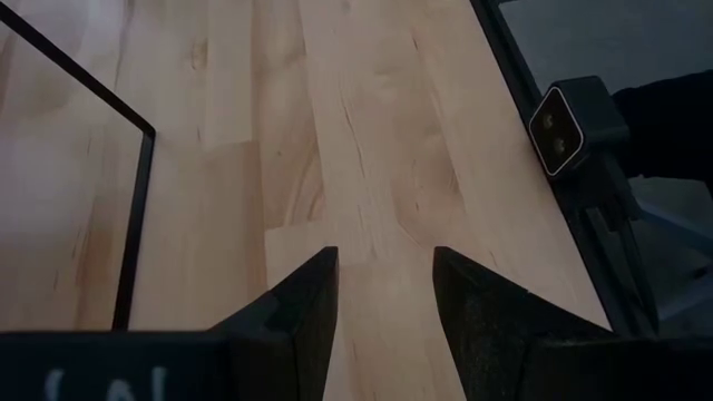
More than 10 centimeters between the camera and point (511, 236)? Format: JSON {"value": true}
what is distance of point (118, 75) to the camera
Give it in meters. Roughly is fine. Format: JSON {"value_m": 0.34}
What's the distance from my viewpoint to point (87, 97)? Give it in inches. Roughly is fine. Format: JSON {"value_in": 13}
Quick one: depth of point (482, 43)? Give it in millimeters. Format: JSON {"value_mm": 305}
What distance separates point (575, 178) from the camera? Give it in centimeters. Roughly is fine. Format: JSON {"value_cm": 23}
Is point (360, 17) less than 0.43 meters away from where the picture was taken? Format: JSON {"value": true}
